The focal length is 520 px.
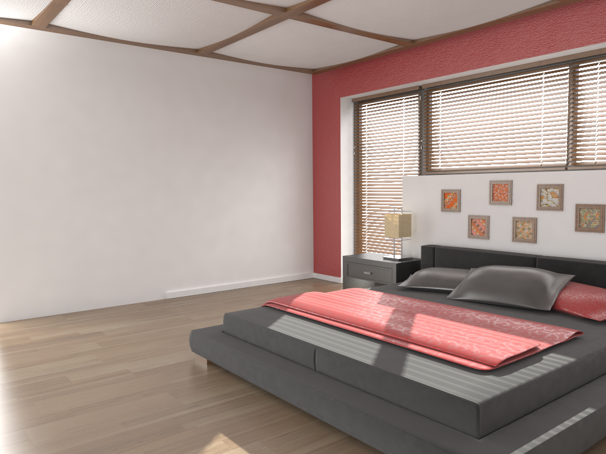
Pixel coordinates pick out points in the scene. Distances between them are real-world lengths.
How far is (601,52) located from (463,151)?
139cm

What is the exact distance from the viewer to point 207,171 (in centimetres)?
546

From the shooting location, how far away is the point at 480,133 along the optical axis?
185 inches

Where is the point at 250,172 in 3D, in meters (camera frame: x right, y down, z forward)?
(-0.58, -0.60, 5.78)

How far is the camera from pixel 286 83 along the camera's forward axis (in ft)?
19.8

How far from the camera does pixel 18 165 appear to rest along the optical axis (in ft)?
14.4

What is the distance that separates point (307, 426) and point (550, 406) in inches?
41.1

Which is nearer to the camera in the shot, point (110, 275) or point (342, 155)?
point (110, 275)

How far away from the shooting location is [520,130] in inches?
176

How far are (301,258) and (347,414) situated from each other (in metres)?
4.11

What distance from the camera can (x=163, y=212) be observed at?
5189 mm

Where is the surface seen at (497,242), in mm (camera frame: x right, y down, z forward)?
(1607, 129, 4326)

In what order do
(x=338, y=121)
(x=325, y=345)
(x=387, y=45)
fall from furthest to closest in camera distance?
1. (x=338, y=121)
2. (x=387, y=45)
3. (x=325, y=345)

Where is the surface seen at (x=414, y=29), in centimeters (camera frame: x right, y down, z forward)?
(88, -157, 415)

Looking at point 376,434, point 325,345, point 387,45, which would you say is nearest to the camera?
point 376,434

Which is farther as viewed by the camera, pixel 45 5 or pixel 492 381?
pixel 45 5

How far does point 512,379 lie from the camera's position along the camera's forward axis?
213 cm

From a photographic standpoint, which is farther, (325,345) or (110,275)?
(110,275)

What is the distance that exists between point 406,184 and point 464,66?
1.18m

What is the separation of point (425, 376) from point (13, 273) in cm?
370

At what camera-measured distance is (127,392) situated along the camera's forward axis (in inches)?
112

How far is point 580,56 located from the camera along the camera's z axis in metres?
3.98

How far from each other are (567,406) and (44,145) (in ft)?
14.1
